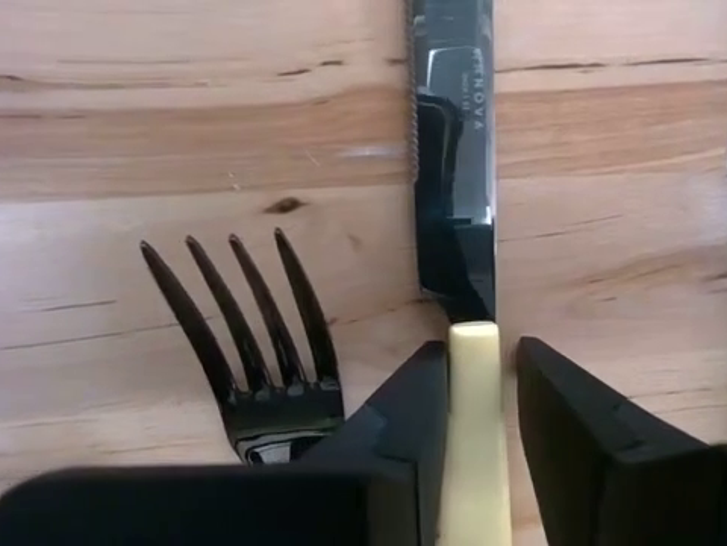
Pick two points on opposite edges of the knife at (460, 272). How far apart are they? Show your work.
Physical span ≈ 1.4 cm
Opposite edges: (418, 274), (493, 271)
Apparent span = √((493 − 418)² + (274 − 271)²) = 75 px
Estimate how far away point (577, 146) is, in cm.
9.2
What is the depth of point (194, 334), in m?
0.093
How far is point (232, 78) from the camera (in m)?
0.082
